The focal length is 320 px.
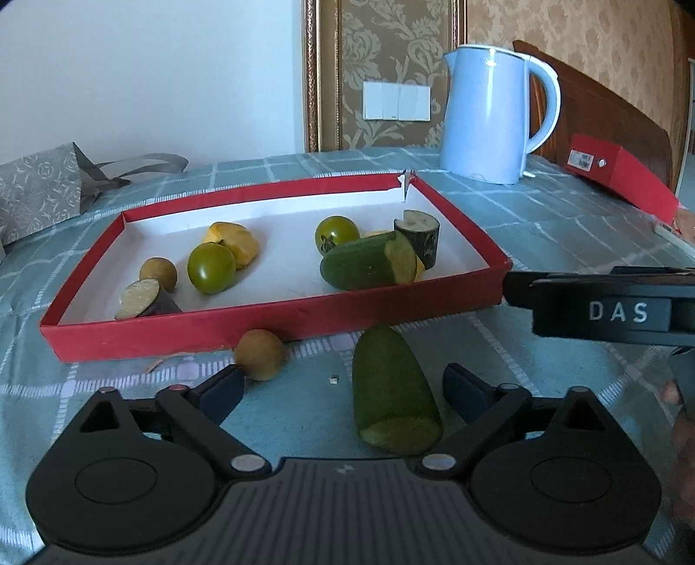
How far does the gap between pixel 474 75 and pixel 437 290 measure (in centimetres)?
43.5

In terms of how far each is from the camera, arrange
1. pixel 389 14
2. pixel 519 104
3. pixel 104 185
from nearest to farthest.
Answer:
pixel 519 104 < pixel 104 185 < pixel 389 14

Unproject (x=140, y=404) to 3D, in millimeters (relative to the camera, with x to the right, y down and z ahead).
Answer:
(-62, 35, 80)

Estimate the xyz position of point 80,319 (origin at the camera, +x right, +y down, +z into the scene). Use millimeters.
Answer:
(-199, 23, 184)

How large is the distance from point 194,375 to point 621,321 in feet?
0.687

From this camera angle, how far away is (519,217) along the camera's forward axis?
0.356 metres

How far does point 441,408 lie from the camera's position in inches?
5.79

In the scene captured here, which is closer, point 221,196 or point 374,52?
point 221,196

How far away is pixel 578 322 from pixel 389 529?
0.110 metres

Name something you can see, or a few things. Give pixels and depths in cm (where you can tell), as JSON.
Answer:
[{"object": "small brown round fruit", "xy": [259, 354], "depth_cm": 15.4}, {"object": "grey patterned bag", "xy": [39, 191]}, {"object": "red tray", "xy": [261, 322], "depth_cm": 16.8}]

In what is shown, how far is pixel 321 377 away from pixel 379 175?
9.69 inches

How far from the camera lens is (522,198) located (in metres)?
0.421

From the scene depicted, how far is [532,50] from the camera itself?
669mm

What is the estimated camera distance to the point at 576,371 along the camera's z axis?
162 mm

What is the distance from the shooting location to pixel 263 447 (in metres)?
0.132

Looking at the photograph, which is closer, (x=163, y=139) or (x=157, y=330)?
(x=157, y=330)

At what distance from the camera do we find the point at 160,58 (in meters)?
0.494

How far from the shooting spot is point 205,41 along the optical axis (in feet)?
1.681
